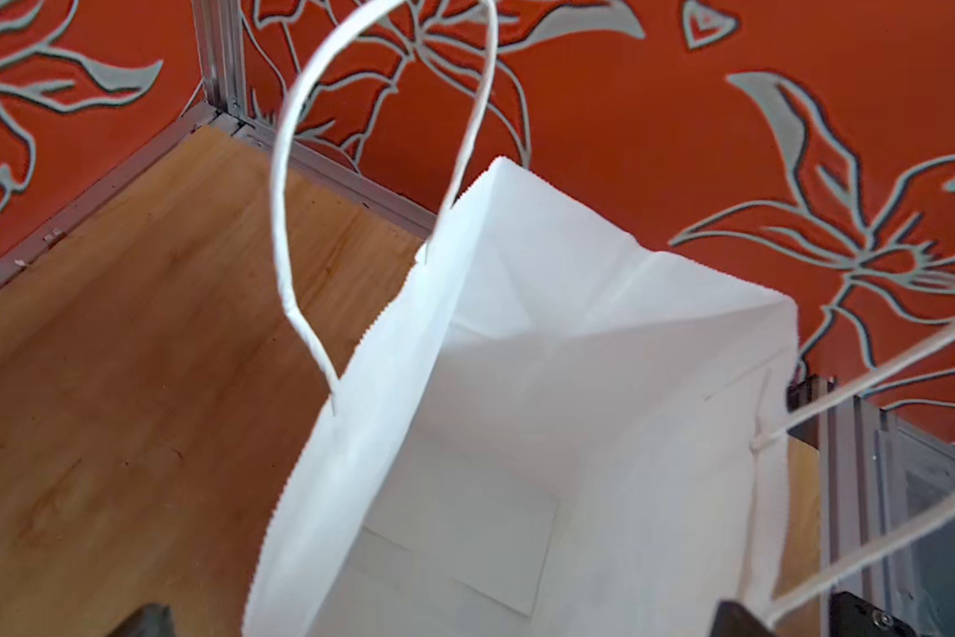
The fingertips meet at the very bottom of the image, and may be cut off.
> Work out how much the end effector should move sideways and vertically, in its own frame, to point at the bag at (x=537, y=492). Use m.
0.08 meters to the right and 0.25 meters down
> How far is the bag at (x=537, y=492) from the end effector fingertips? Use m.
0.39 meters
